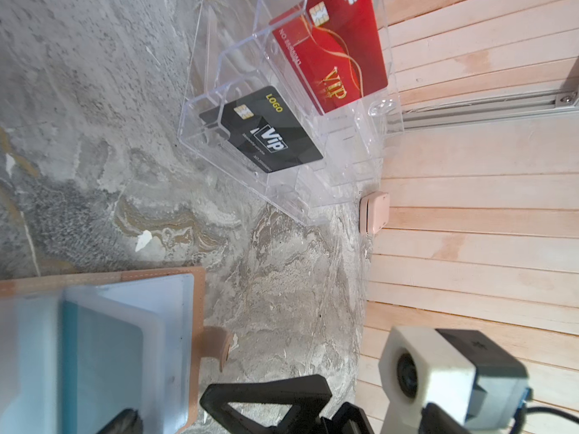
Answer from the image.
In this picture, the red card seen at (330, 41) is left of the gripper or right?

Right

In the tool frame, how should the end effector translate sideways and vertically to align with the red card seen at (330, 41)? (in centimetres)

3.0 cm right, then 11.9 cm up

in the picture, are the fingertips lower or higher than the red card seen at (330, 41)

Lower

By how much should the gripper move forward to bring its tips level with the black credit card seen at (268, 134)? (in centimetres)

14.7 cm

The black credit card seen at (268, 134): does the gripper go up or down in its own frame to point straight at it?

Up

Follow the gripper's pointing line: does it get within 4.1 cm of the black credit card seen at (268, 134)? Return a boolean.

False

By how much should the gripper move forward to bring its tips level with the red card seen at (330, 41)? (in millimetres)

144 mm

